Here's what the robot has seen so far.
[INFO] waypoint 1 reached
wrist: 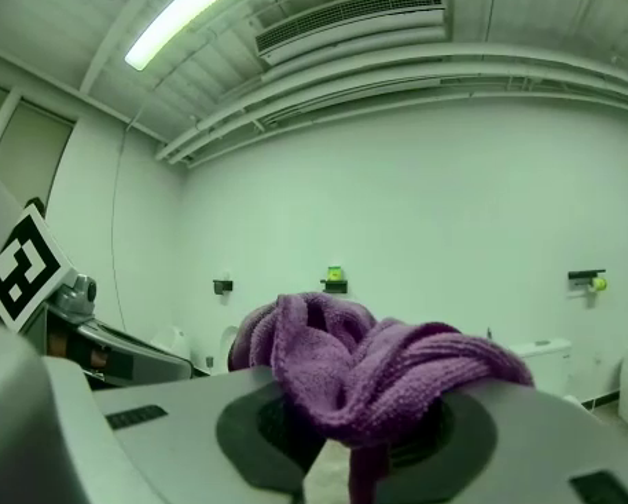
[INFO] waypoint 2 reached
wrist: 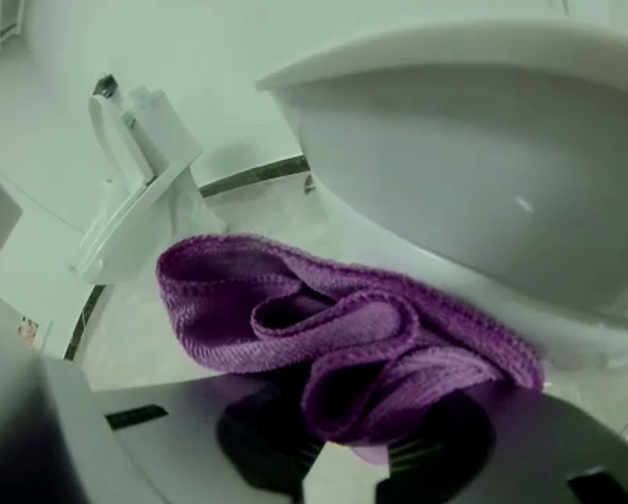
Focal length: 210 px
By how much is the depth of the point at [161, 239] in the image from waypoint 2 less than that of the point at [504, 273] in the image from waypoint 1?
0.9 ft
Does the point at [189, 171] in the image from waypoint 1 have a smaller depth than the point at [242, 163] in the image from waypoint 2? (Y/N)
N
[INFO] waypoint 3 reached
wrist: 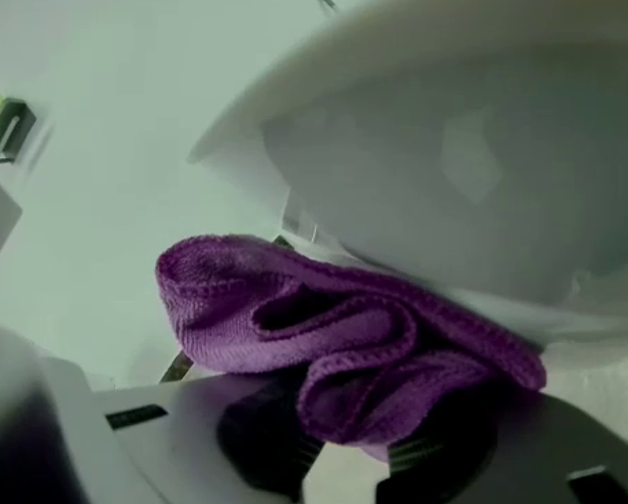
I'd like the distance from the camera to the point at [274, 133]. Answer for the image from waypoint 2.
About 3.3 ft
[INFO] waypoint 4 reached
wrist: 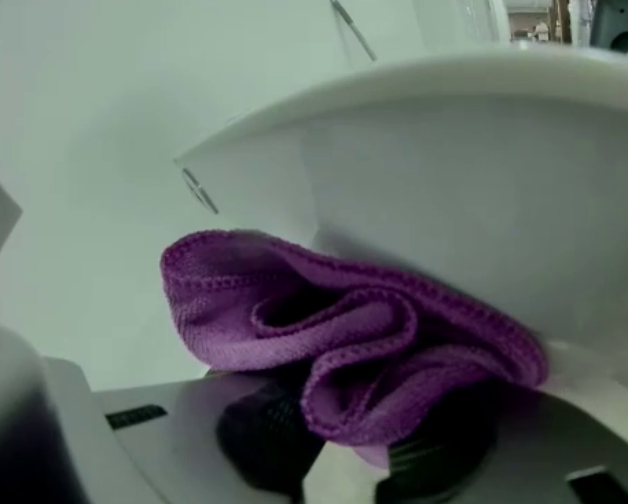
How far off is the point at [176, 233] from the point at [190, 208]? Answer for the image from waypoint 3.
About 0.3 ft
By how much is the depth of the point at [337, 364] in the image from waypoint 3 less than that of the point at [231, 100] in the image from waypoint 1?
6.0 ft
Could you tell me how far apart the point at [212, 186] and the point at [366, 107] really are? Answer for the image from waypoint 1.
About 6.7 ft
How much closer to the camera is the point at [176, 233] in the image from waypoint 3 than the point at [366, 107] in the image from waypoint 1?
3.2 ft
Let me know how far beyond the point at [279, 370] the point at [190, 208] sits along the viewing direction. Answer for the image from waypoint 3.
About 2.1 ft
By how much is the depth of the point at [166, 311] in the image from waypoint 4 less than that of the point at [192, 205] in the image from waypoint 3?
0.7 ft
